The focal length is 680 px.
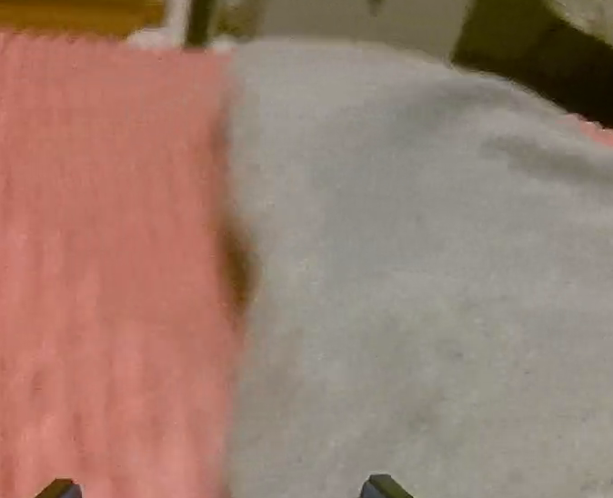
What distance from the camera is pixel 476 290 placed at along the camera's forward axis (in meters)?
0.235

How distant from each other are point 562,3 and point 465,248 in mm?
1215

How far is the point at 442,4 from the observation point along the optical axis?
4.125 feet

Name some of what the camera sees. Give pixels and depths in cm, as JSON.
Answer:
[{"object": "grey pants", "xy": [508, 310], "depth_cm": 23.1}]

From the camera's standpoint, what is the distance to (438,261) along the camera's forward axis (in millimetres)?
241

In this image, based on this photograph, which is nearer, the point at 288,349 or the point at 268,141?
the point at 288,349

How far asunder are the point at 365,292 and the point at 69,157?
0.527ft

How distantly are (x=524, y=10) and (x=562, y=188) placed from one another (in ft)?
3.862

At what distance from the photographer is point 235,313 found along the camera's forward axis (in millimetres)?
252

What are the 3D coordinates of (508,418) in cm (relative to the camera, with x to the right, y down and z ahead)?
(6.0, 4.7, 18.8)

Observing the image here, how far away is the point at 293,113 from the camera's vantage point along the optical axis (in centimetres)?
27.4

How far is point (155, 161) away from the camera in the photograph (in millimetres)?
312

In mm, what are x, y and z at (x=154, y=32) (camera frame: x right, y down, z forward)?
(-342, -514, 1518)

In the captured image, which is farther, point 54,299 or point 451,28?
point 451,28

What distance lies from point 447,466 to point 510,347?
59 millimetres

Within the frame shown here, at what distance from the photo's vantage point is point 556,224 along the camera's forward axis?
28.0cm

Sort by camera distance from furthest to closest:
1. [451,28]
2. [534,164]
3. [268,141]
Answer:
[451,28] > [534,164] > [268,141]

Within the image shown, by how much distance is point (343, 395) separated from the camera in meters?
0.184
